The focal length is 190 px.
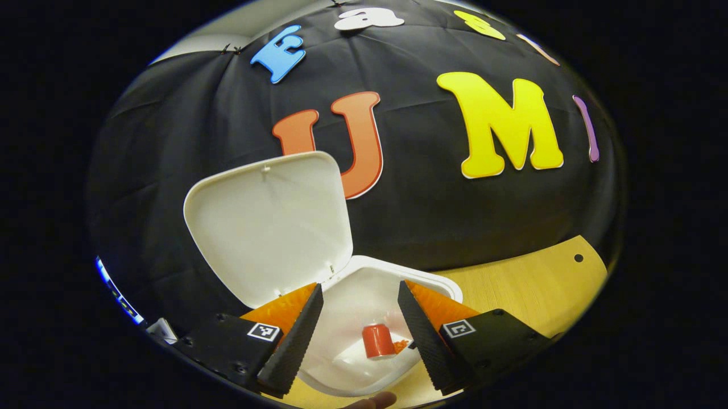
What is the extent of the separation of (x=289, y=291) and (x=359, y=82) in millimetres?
509

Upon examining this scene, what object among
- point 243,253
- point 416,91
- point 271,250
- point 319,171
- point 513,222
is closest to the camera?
point 243,253

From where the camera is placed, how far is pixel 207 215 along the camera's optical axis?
12.0 centimetres

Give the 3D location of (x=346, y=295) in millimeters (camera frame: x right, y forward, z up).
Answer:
(-24, 240, -147)

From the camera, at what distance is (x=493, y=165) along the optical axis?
0.317 m

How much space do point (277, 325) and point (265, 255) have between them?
0.382 feet

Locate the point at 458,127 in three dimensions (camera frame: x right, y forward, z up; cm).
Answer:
(20.7, 31.7, 19.8)

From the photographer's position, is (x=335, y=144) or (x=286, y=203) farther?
(x=335, y=144)

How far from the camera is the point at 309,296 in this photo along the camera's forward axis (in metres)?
0.116

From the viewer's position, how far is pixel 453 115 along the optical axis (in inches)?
12.28

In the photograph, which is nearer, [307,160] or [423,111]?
[307,160]

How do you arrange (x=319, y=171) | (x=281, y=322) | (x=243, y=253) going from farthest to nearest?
1. (x=319, y=171)
2. (x=243, y=253)
3. (x=281, y=322)

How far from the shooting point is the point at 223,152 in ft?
1.586

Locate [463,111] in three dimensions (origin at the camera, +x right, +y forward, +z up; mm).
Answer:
(219, 298, 241)

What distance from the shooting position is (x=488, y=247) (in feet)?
1.350

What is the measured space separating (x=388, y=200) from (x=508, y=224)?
32.8 cm

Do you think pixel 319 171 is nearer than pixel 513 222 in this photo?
Yes

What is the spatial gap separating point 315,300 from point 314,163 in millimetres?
162

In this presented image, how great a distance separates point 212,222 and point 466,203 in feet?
1.464

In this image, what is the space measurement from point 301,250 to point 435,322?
174mm

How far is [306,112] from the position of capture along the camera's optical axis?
0.404 m

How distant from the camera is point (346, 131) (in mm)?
395

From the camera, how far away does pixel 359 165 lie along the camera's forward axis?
16.06 inches
